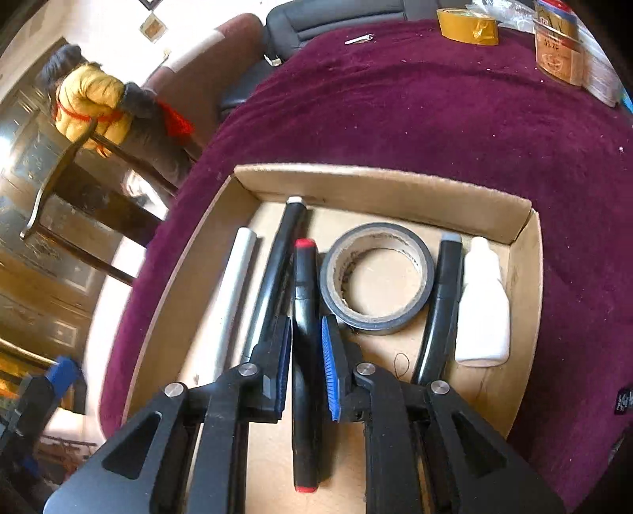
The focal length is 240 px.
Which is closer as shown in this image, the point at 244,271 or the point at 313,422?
the point at 313,422

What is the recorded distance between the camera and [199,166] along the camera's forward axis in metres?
0.281

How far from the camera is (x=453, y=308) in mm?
90

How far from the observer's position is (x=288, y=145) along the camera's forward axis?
0.221m

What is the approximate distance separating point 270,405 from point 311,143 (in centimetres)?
21.0

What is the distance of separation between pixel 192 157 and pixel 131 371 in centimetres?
126.1

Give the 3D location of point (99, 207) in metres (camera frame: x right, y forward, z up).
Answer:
(-0.633, 0.545, 0.163)

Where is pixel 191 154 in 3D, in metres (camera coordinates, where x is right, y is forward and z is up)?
(-0.604, 1.122, 0.569)

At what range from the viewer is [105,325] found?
61.62 inches

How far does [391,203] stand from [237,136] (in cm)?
23.2

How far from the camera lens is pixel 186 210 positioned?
9.80 inches

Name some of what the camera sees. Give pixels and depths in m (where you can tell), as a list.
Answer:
- white marker [234, 300]: 0.155 m
- black pen [277, 268]: 0.140 m
- dark red tablecloth [434, 110]: 0.165 m
- small white bottle [482, 308]
- cardboard box [379, 186]

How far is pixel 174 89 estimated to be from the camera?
803 millimetres

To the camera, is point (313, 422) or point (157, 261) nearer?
point (313, 422)

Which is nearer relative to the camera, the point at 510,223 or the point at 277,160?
the point at 510,223

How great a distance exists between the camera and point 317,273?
13.9cm

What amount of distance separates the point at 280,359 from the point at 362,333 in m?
0.047

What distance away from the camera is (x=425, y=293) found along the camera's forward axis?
3.94 inches
